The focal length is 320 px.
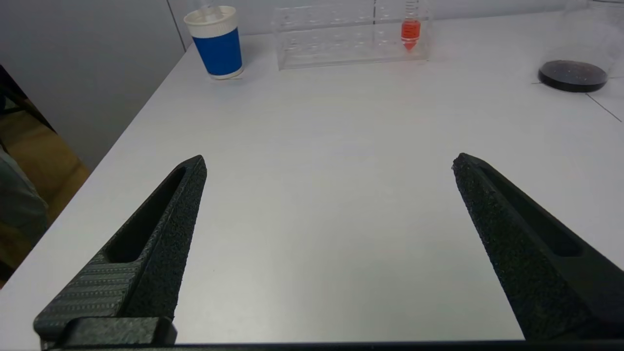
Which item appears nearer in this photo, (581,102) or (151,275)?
(151,275)

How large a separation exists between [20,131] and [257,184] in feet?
7.046

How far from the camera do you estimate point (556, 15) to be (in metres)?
0.588

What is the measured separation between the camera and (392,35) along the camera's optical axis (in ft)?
1.592

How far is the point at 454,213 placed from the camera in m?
0.274

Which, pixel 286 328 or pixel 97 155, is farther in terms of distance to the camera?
pixel 97 155

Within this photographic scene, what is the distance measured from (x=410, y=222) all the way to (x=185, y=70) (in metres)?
0.477

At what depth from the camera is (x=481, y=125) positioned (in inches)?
14.20

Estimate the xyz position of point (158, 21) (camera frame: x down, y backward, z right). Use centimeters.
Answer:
(-31.7, -65.0, -31.3)

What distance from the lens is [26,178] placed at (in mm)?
1045

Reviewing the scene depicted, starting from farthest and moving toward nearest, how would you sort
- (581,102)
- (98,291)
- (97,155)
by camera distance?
(97,155) → (581,102) → (98,291)

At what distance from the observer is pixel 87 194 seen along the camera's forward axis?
13.41 inches

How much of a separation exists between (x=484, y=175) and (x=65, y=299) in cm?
12.0

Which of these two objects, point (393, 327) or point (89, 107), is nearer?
point (393, 327)

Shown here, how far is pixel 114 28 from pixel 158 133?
41.5 centimetres

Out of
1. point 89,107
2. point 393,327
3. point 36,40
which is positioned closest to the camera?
point 393,327

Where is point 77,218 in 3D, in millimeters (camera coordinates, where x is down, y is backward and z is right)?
(46, -315, -234)

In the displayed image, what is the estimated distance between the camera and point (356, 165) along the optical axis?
331 mm

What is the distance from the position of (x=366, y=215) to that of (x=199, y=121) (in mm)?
269

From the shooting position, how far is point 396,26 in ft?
1.574

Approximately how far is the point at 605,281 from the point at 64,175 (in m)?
1.841

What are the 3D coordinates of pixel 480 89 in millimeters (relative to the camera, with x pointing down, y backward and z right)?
(-111, -415, 229)

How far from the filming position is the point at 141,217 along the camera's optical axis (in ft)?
0.287
